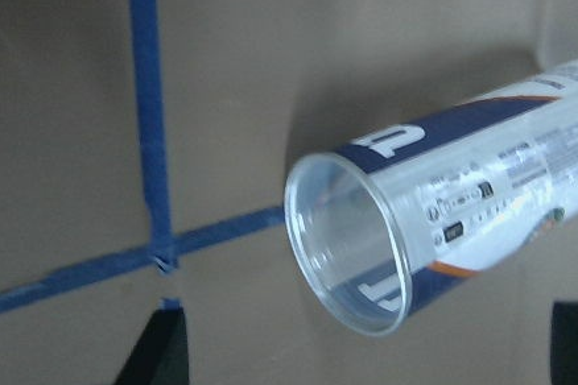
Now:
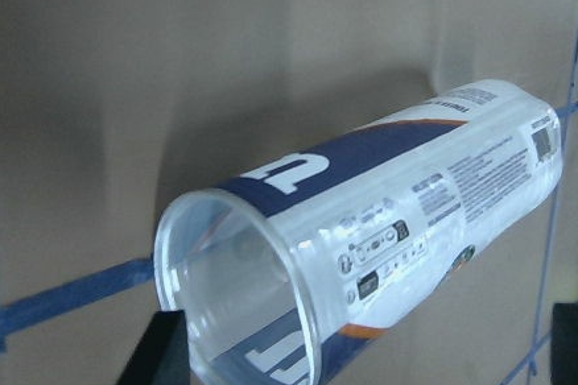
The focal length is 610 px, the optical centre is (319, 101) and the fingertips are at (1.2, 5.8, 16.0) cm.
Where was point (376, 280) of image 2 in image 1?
[461, 228]
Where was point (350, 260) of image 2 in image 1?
[437, 211]
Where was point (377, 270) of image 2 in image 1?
[462, 221]
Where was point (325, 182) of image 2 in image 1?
[420, 149]
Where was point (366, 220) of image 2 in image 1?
[453, 180]
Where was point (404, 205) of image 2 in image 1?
[490, 168]
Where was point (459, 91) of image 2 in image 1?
[560, 69]
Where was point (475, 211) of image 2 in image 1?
[563, 178]
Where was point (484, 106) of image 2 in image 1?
out of view
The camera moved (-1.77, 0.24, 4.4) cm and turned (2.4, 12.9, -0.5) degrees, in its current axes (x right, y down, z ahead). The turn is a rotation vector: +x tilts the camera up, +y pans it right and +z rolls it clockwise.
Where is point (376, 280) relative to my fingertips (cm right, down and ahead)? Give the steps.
Match in image 1: (461, 228)
Lens distortion: small
With the camera's turn undone = (461, 228) rotated by (-2.4, -12.9, 0.5) degrees = (321, 252)
Parallax in x = 321 - 376 = -55 px
Pixels from centre = 321 - 319 = 2 px
Depth = (focal length · move right - pixels from centre · move ahead) / parallax = (610 · (-1.77) - 2 · 4.4) / (-55) = (-1079.7 - 8.8) / (-55) = -1088.5 / (-55) = 19.8 cm
Right of the camera = (x - centre x) · depth / focal length = (376 - 319) · 19.8 / 610 = 1.9 cm
Down from the camera = (y - centre y) · depth / focal length = (280 - 101) · 19.8 / 610 = 5.8 cm
Offset = (right, down, depth) - fingertips = (1.9, 5.8, 19.8) - (1.2, 5.8, 16.0) = (0.7, 0.0, 3.8) cm
Between the fingers? no
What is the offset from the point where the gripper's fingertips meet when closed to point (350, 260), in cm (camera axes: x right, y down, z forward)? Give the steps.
Match in image 1: (437, 211)
Lens distortion: small
With the camera's turn undone = (437, 211) rotated by (-2.4, -12.9, 0.5) degrees = (298, 236)
Parallax in x = 298 - 350 = -52 px
Pixels from centre = 298 - 319 = -21 px
Depth = (focal length · move right - pixels from centre · move ahead) / parallax = (610 · (-1.77) - (-21) · 4.4) / (-52) = (-1079.7 - (-92.4)) / (-52) = -987.3 / (-52) = 19.0 cm
Right of the camera = (x - centre x) · depth / focal length = (350 - 319) · 19.0 / 610 = 1.0 cm
Down from the camera = (y - centre y) · depth / focal length = (260 - 101) · 19.0 / 610 = 5.0 cm
Offset = (right, down, depth) - fingertips = (1.0, 5.0, 19.0) - (1.2, 5.8, 16.0) = (-0.2, -0.8, 3.0) cm
Between the fingers? no
